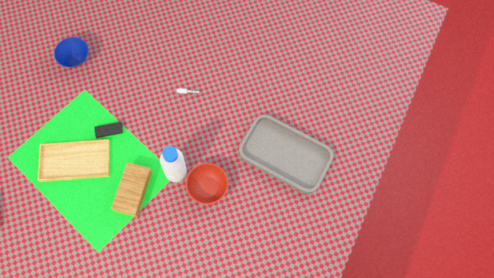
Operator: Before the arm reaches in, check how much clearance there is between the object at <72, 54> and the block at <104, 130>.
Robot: ~6 in
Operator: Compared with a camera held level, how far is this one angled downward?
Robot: ~70 degrees
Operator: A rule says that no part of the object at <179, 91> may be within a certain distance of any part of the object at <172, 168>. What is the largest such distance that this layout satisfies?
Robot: ~6 in
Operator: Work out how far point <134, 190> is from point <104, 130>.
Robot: ~6 in
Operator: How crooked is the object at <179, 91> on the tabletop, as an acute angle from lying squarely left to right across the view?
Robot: ~3 degrees
